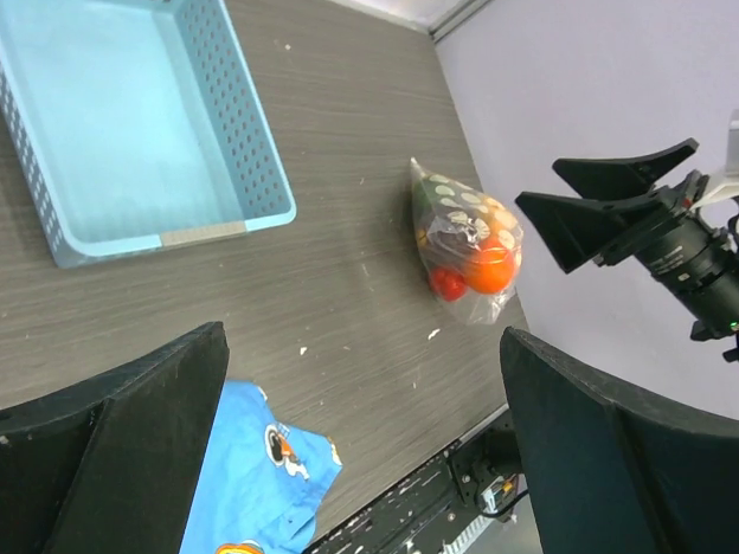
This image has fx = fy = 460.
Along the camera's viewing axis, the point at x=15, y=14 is 41.7 cm out.
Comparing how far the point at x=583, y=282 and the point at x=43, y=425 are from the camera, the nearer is the point at x=43, y=425.
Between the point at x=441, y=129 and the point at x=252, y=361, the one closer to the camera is the point at x=252, y=361.
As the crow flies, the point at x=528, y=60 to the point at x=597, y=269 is 40.9 cm.
